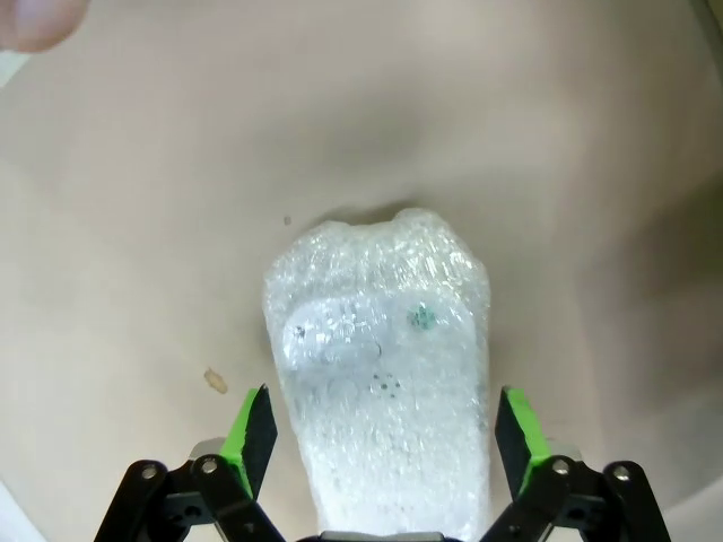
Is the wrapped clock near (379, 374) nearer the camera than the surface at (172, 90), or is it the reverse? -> The wrapped clock near (379, 374).
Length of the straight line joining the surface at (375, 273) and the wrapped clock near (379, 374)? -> 3.5 centimetres.
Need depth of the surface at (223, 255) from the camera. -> 19.1 centimetres.
